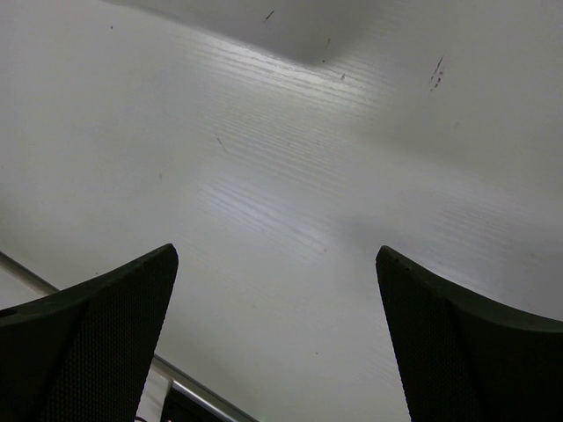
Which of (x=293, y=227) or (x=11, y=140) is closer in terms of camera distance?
(x=293, y=227)

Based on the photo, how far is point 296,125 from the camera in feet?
0.808

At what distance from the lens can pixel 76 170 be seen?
0.348 meters

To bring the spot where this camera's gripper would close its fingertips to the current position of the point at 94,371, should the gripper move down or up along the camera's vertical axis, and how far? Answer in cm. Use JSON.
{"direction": "down", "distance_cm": 2.2}

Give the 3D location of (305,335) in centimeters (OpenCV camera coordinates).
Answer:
(1.4, 10.6, 28.8)

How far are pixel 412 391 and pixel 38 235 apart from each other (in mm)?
445

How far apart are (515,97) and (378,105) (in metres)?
0.076

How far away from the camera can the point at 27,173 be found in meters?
0.380

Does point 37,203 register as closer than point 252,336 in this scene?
No

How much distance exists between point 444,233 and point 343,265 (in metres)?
0.074

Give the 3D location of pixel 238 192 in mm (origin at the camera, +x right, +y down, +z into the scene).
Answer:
(-41, -12, 279)

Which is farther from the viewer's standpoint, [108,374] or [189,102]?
[189,102]

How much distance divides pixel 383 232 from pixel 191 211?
16.4 centimetres

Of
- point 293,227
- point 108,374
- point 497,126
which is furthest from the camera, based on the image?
point 293,227

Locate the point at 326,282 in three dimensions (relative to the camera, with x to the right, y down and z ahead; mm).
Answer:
(29, 58, 268)

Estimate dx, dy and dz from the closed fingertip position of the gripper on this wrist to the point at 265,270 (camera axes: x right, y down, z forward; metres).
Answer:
(-0.014, 0.032, 0.138)

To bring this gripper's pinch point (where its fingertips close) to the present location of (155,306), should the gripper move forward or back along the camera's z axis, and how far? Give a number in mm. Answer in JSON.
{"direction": "back", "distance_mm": 25}

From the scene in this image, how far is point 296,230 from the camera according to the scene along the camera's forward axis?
0.267 meters

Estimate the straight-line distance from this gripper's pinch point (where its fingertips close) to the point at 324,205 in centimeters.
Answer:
11.0

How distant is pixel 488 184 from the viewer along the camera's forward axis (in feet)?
0.683

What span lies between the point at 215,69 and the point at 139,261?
187 millimetres

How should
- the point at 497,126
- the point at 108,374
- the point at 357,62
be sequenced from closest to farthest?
the point at 108,374 < the point at 497,126 < the point at 357,62

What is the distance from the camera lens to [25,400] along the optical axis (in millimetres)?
67

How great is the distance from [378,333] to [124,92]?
29.1 cm

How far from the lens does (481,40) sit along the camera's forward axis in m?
0.192

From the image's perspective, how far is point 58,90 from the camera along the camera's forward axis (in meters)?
0.330

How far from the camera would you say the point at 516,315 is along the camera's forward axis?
0.077 m
